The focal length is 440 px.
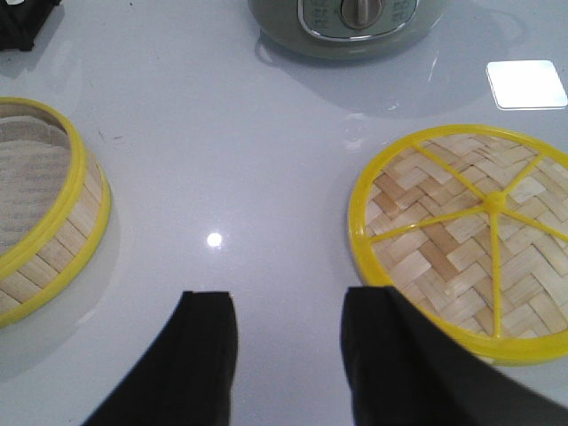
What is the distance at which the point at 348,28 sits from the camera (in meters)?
0.452

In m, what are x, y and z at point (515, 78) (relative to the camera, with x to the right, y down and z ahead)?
(0.257, -0.136, 0.484)

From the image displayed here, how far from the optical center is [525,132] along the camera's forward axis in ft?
1.443

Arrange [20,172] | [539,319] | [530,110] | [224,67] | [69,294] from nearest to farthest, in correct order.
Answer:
[539,319]
[69,294]
[20,172]
[530,110]
[224,67]

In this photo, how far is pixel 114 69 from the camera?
0.552m

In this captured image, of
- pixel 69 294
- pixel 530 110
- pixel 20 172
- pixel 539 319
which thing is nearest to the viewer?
pixel 539 319

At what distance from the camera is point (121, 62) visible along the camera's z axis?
0.559 m

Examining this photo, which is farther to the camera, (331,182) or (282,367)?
(331,182)

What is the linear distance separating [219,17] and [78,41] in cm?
19.2

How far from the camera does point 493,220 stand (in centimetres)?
34.0

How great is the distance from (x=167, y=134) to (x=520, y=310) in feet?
1.215

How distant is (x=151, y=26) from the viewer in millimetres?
599

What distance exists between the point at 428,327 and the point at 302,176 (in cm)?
34.8

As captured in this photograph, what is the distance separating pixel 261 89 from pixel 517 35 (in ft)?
1.024

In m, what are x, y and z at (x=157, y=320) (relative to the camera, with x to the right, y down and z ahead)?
(-0.101, 0.096, 0.358)

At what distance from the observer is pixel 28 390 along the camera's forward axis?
1.099ft

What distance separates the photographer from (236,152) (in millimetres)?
456

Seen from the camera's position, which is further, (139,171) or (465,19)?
(465,19)

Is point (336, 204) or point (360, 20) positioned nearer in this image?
point (336, 204)

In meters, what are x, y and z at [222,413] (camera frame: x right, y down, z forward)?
(-0.011, 0.039, 0.081)

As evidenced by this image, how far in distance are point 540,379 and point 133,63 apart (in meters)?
0.536

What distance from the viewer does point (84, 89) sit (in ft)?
1.754
